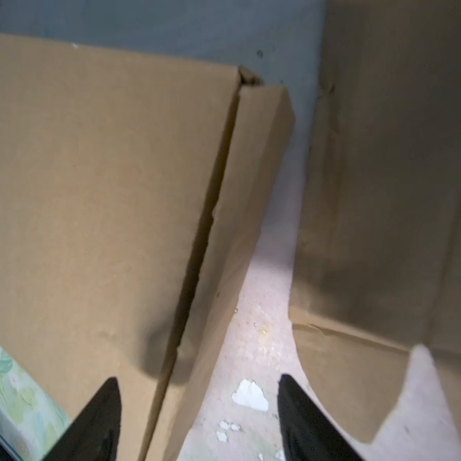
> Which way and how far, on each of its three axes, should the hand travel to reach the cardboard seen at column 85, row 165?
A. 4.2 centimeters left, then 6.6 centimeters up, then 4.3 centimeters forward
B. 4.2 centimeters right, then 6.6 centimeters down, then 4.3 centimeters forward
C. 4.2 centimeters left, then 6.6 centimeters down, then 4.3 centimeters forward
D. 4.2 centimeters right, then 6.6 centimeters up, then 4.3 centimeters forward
A
